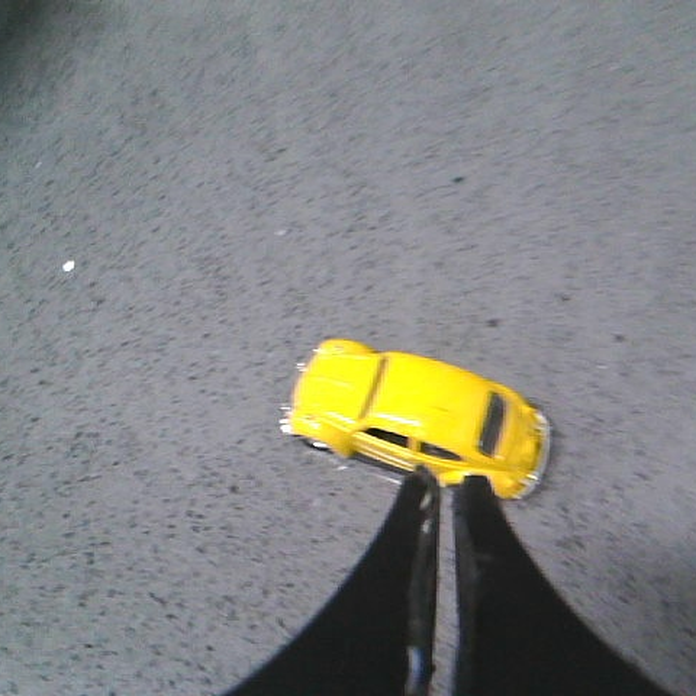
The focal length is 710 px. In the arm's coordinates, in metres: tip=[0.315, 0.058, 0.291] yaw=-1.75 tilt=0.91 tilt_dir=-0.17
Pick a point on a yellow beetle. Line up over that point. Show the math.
Yellow beetle: at (405, 412)
Going straight down, the gripper lands at: (454, 662)
Gap right in the picture ≈ -0.016 m
Gap up in the picture ≈ 0.084 m
Picture right, in the arm's axes = (cos(yaw), sin(yaw)) = (cos(-1.75), sin(-1.75)) = (-0.178, -0.984)
Picture up, in the arm's axes = (-sin(yaw), cos(yaw)) = (0.984, -0.178)
Move = gap right × picture right + gap up × picture up = -0.016 × (-0.178, -0.984) + 0.084 × (0.984, -0.178) = (0.086, 0.001) m
Target = tip + move = (0.315, 0.058) + (0.086, 0.001) = (0.401, 0.059) m
Length of the move = √(0.086² + 0.001²) = 0.086 m
Lined up already (within 0.02 m)? 0.086 ≥ 0.02, so no
